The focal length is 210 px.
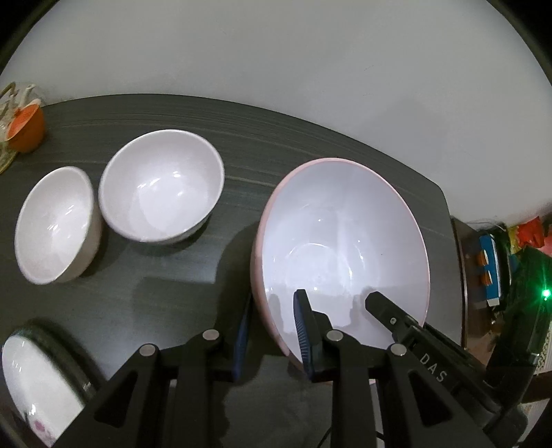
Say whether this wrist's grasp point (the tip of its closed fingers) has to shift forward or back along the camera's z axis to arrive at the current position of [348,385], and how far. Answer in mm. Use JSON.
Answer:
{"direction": "back", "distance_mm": 78}

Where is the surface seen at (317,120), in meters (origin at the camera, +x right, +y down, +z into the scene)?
(0.072, -0.188, 0.301)

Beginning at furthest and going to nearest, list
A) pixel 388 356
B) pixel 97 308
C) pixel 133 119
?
pixel 133 119
pixel 97 308
pixel 388 356

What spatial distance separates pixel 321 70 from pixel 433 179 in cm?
38.5

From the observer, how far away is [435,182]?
0.407m

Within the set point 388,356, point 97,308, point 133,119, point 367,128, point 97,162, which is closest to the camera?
point 388,356

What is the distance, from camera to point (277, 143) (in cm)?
27.3

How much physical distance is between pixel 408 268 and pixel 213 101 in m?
0.329

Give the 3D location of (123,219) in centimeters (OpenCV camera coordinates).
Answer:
(-13.9, -1.7, 16.3)

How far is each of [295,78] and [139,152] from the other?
0.721 ft

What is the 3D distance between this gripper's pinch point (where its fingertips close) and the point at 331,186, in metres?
0.088

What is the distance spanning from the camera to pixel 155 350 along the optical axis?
0.065 metres

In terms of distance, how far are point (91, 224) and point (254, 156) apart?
0.200 metres

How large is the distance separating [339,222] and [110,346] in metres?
0.249

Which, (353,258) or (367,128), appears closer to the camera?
(353,258)

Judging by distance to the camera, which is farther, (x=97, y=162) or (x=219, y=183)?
(x=97, y=162)

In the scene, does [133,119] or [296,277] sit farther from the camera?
[133,119]

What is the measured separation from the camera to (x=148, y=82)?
212 mm

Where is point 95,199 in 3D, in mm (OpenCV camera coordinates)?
(-198, -43, 174)

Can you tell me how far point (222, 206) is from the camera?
0.725ft

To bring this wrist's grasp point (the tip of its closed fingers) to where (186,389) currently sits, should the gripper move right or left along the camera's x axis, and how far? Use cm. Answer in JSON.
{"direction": "left", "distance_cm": 2.7}

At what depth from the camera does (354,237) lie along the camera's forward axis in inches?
7.21

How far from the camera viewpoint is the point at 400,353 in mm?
63

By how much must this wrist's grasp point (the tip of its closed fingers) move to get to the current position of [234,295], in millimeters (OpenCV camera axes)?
(-37, 21, 68)

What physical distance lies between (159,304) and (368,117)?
0.380 meters

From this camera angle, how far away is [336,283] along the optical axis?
0.183 metres

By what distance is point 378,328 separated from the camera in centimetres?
15.7
